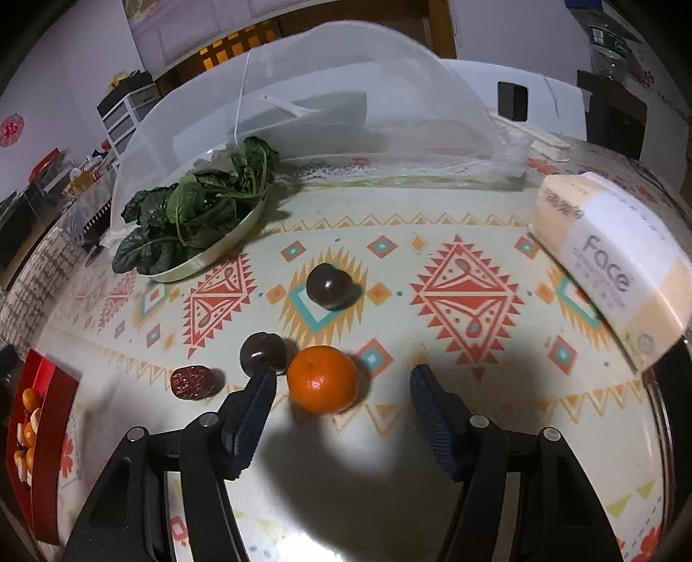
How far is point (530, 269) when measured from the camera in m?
0.15

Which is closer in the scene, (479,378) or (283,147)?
(479,378)

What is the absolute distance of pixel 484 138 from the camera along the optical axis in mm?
184

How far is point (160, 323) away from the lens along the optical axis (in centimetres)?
19.2

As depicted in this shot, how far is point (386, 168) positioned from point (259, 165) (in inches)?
4.85

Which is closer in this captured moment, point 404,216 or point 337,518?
point 337,518

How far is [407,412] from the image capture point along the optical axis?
0.12 meters

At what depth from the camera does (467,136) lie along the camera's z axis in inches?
7.55

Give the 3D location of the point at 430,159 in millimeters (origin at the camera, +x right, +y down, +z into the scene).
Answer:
(84, -132, 217)

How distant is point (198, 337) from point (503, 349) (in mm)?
198

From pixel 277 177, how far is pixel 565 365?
1.015 ft

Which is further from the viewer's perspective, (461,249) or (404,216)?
(404,216)

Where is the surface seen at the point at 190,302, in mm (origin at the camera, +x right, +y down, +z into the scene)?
(-127, 4, 198)

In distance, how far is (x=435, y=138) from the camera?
0.21 meters

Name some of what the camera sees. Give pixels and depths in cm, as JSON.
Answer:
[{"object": "dark plum", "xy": [263, 352], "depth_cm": 12.9}, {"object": "counter", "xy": [498, 389], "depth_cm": 11.1}, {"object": "orange", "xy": [322, 378], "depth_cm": 10.8}]

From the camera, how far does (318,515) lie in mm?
91

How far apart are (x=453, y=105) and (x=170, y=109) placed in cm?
44.0

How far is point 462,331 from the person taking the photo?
0.14m
